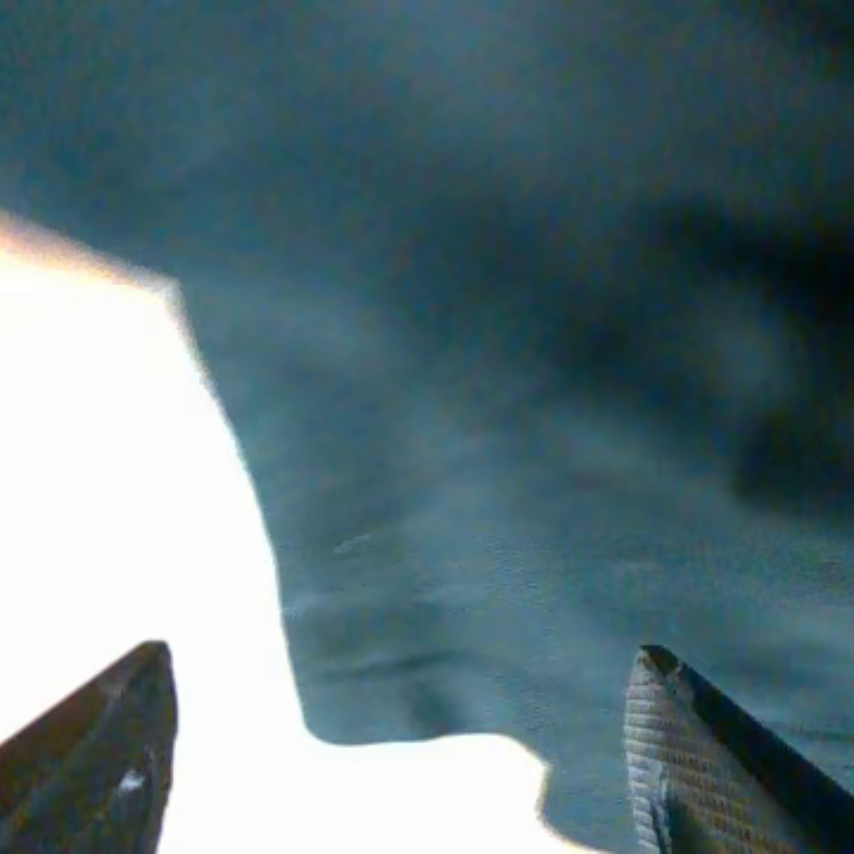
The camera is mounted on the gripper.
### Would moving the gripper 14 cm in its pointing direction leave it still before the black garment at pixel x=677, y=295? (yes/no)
No.

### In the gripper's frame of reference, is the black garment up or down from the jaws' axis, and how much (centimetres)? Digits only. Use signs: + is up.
3.4

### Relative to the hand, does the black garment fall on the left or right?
right

